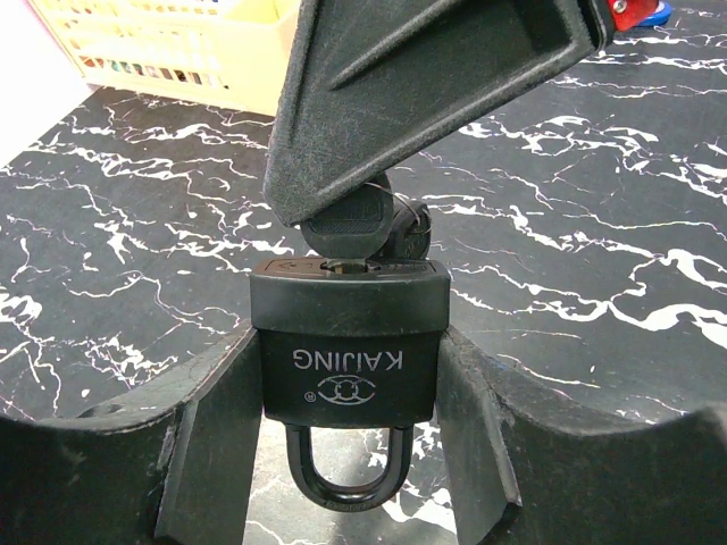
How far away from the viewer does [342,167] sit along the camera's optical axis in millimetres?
112

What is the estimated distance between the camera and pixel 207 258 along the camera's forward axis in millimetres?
335

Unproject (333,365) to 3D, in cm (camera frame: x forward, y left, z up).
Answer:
(12.4, 0.6, -2.5)

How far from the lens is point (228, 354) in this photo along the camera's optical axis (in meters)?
0.108

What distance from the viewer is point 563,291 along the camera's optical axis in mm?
272

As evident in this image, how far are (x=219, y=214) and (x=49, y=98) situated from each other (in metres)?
0.310

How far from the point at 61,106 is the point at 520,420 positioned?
23.89 inches

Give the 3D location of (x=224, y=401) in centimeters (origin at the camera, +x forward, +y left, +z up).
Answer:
(9.7, 2.8, -2.7)

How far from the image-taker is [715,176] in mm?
303

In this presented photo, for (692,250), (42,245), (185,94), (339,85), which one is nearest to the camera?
(339,85)

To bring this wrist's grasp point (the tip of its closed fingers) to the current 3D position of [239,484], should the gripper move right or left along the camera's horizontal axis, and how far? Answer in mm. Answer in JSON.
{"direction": "left", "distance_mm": 27}

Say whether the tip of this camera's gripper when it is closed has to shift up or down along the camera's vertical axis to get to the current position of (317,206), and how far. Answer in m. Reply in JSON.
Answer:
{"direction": "up", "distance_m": 0.037}

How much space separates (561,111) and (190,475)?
39.0 centimetres

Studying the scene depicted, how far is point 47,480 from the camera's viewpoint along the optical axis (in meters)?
0.047

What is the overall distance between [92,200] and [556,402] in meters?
0.430

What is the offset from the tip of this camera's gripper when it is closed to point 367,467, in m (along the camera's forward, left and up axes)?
(0.082, -0.008, -0.081)

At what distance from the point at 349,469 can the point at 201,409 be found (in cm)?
17.0

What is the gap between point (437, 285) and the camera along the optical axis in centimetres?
12.1

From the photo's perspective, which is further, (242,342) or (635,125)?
(635,125)

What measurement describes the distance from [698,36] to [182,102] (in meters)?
0.498

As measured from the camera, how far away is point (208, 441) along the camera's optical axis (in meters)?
0.087

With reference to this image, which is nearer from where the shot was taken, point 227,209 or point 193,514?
point 193,514

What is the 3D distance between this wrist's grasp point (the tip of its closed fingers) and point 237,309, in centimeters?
17.2

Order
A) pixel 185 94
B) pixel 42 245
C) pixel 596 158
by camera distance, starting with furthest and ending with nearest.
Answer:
pixel 185 94
pixel 42 245
pixel 596 158

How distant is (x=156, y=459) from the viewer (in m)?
0.064

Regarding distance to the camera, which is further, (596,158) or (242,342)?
(596,158)

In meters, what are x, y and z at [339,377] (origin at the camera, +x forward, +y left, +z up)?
(0.125, 0.005, -0.029)
